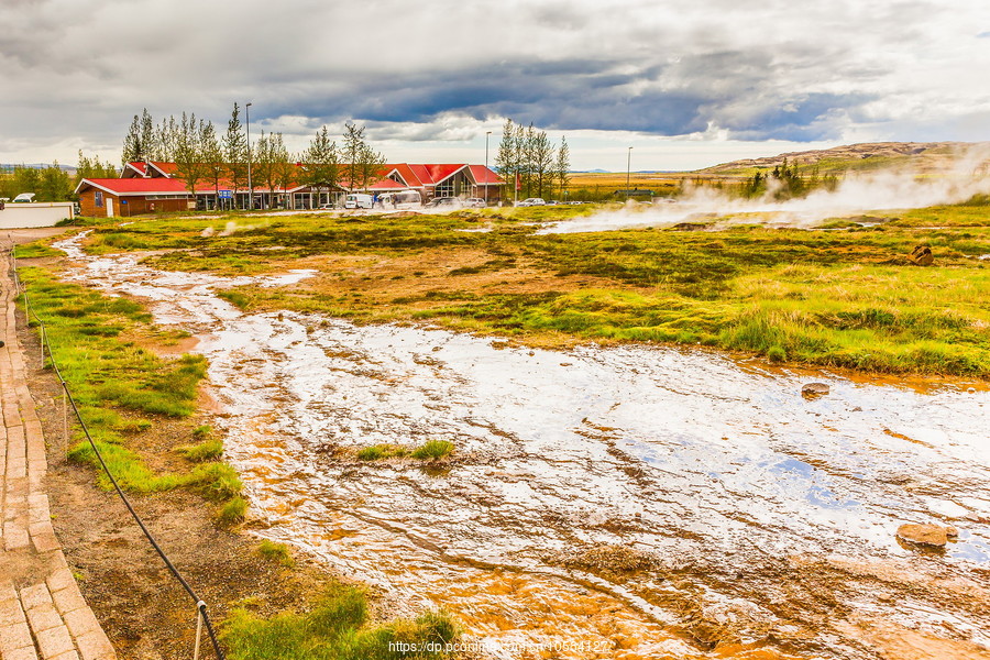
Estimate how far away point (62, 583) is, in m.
5.994
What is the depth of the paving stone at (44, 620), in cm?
543.4
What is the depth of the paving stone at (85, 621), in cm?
542.6
